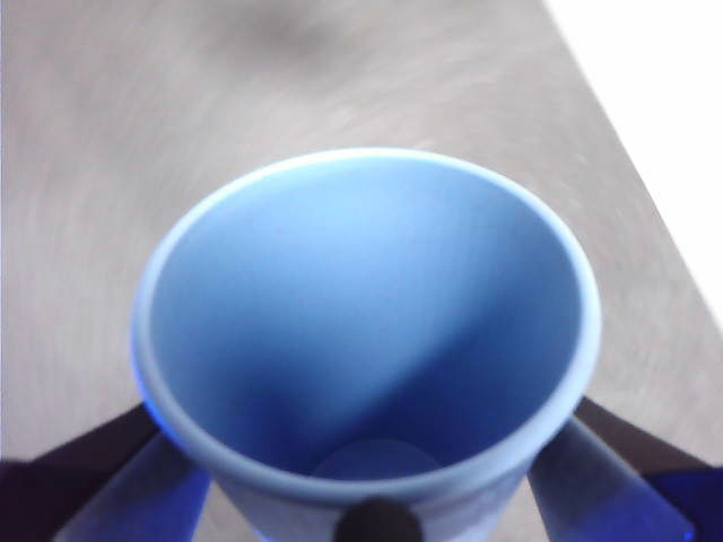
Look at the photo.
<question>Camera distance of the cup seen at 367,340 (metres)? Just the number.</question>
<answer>0.139</answer>
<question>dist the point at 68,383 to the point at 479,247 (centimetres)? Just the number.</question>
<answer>19.5</answer>
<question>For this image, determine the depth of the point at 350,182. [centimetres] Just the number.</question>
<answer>11.0</answer>
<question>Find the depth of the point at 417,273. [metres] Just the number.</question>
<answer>0.124</answer>
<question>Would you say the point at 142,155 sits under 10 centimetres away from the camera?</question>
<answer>No</answer>
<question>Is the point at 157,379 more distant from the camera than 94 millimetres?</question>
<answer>No</answer>
